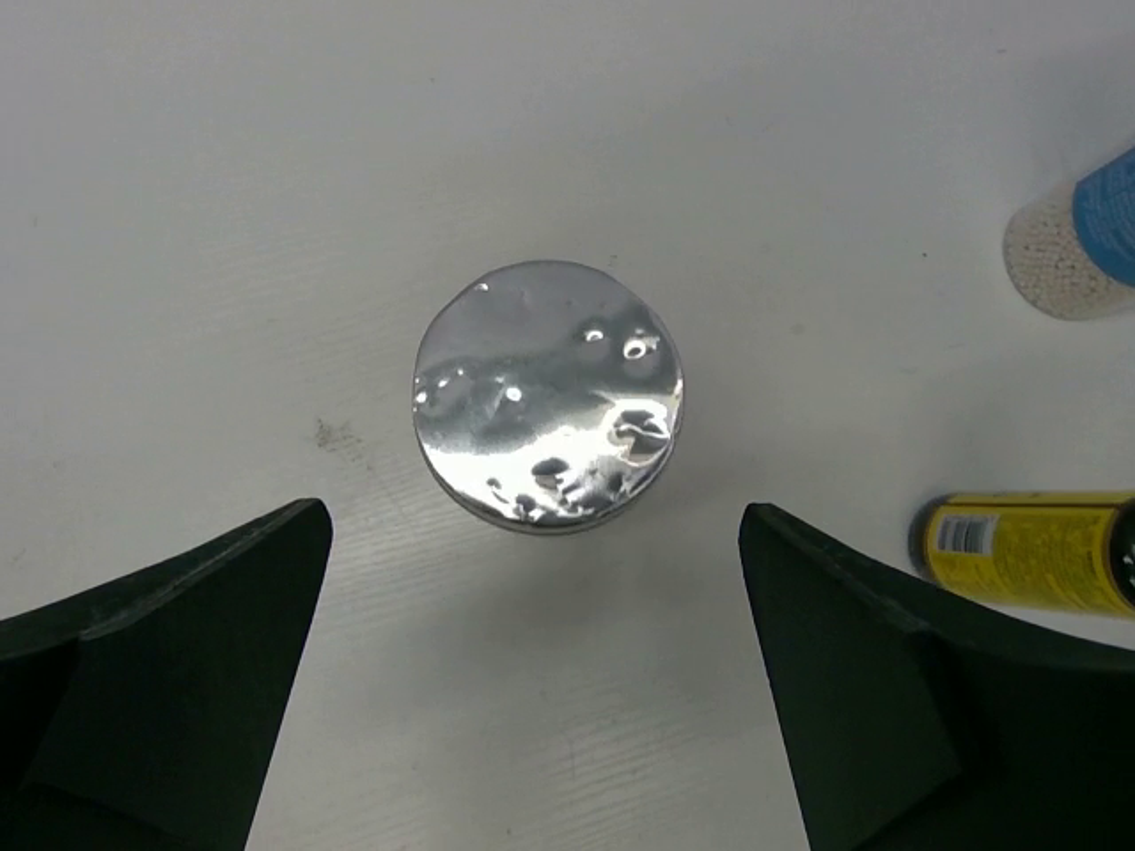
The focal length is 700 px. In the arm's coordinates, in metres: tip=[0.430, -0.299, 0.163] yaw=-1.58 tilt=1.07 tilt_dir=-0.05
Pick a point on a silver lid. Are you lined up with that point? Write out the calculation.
Silver lid: at (545, 371)
Going straight down, the gripper lands at: (534, 515)
Error right in the image ~ 0.002 m
Error up in the image ~ 0.029 m
Image right, in the arm's axes = (cos(yaw), sin(yaw)) = (cos(-1.58), sin(-1.58)) = (-0.009, -1.000)
Image up, in the arm's axes = (-sin(yaw), cos(yaw)) = (1.000, -0.009)
Move = error right * image right + error up * image up = 0.002 * (-0.009, -1.000) + 0.029 * (1.000, -0.009) = (0.029, -0.002) m
Goal = tip + move = (0.430, -0.299) + (0.029, -0.002) = (0.459, -0.301) m
Distance to move = sqrt(0.029**2 + (-0.002)**2) = 0.029 m
Lined up (within 0.02 m)? 0.029 >= 0.02, so no
